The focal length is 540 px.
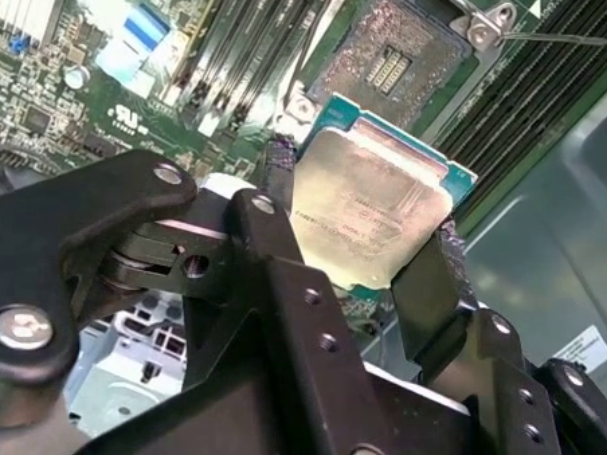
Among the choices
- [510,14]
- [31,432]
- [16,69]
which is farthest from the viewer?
[16,69]

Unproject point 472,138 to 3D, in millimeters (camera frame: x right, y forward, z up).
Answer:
(82, 259, 43)

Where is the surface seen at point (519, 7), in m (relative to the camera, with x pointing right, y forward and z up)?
(0.092, 0.228, 0.094)

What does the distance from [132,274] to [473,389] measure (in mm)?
67

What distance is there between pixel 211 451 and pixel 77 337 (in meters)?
0.022

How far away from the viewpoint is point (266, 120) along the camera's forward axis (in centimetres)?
26.1

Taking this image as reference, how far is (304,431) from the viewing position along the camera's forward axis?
0.064 m

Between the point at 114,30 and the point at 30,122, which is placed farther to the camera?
the point at 30,122

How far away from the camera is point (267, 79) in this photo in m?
0.248

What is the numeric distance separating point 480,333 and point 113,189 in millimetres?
79

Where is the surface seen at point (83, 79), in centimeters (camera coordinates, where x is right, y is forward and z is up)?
(-10.2, 25.2, 6.9)

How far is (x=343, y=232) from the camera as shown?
148 millimetres

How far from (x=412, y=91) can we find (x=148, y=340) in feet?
0.567

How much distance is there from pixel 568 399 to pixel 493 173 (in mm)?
180

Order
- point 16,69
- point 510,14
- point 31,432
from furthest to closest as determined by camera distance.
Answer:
point 16,69
point 510,14
point 31,432

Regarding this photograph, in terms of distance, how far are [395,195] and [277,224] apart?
45 millimetres

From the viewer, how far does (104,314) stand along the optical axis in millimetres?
98

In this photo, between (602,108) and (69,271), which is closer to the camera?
(69,271)

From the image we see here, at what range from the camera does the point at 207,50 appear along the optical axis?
241 millimetres

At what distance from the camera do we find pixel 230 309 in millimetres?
96

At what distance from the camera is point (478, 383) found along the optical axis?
97 millimetres

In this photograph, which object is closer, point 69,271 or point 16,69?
point 69,271

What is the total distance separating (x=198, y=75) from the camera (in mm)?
245
